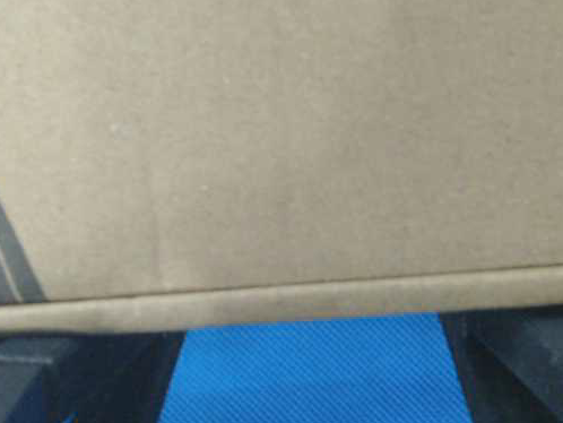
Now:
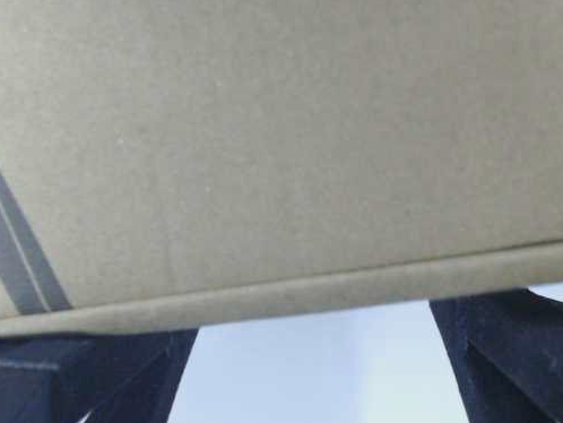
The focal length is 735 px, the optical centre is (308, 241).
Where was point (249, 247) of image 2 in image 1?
moved
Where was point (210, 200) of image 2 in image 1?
moved
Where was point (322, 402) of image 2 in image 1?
out of view
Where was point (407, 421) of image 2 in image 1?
out of view
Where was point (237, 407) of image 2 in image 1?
out of view
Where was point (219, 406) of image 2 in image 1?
out of view
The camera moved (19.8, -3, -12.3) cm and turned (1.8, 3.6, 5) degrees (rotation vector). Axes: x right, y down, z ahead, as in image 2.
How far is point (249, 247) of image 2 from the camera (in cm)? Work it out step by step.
In image 1: it moved, so can't triangulate
Depth ≈ 9.9 cm
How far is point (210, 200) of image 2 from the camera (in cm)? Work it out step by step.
In image 1: it moved, so can't triangulate
Depth ≈ 9.7 cm
